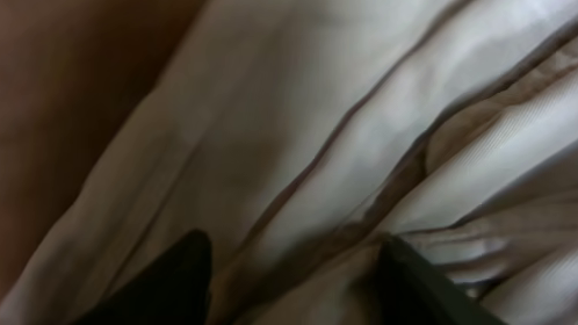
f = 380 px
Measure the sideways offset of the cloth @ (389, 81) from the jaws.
Right 0.025 m.

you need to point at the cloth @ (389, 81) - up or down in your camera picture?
Up.

